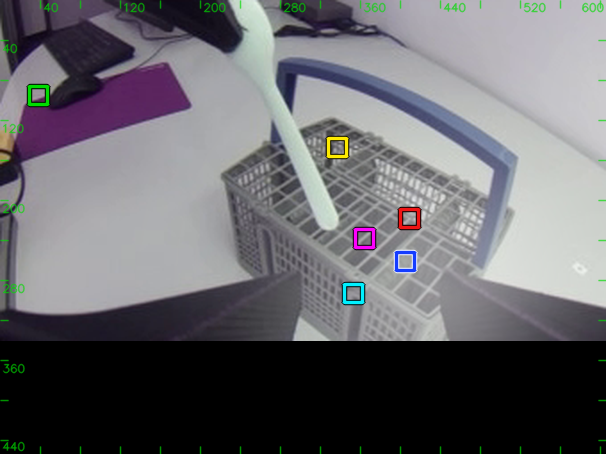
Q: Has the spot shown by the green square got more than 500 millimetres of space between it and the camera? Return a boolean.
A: true
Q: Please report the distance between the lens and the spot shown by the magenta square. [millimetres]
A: 291
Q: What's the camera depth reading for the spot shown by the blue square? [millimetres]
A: 278
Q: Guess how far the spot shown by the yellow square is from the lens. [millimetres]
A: 391
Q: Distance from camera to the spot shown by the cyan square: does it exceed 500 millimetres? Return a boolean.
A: false
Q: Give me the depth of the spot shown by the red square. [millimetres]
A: 307
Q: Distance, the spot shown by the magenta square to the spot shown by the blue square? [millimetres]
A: 34
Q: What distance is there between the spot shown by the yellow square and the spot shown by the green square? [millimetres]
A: 758
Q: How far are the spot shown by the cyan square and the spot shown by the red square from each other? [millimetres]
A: 74
